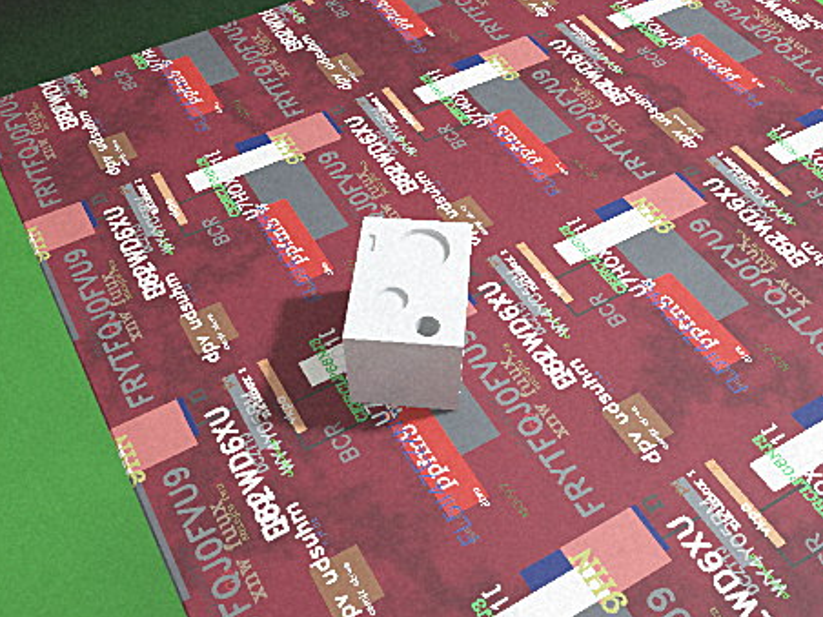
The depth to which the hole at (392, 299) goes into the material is 5 mm.
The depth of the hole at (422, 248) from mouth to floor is 5 mm.
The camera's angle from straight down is 38 degrees.
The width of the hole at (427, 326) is 16 mm.
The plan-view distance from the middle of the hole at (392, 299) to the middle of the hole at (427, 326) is 31 mm.
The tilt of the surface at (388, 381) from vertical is 0 degrees.
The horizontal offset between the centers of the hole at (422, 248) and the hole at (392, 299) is 47 mm.
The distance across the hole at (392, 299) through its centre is 21 mm.
